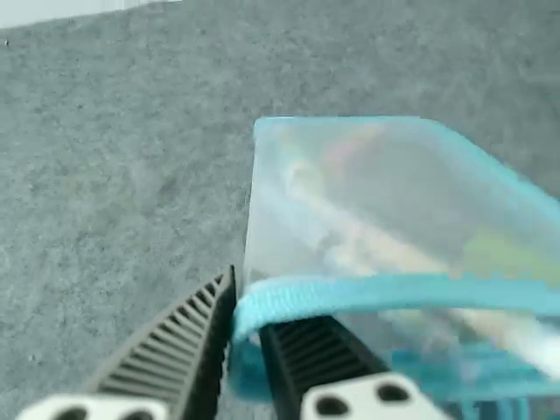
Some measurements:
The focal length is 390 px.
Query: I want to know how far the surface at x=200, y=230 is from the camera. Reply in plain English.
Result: The surface at x=200, y=230 sits about 262 millimeters away.
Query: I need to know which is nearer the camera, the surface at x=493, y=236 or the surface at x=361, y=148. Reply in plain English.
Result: The surface at x=493, y=236 is closer to the camera.
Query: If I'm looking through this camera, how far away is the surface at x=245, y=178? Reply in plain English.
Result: The depth is 279 millimeters.
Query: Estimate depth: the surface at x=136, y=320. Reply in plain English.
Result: The surface at x=136, y=320 sits about 237 millimeters away.
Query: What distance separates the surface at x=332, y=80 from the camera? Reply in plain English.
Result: About 318 millimeters.
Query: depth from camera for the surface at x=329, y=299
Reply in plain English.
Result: 103 millimeters or so.
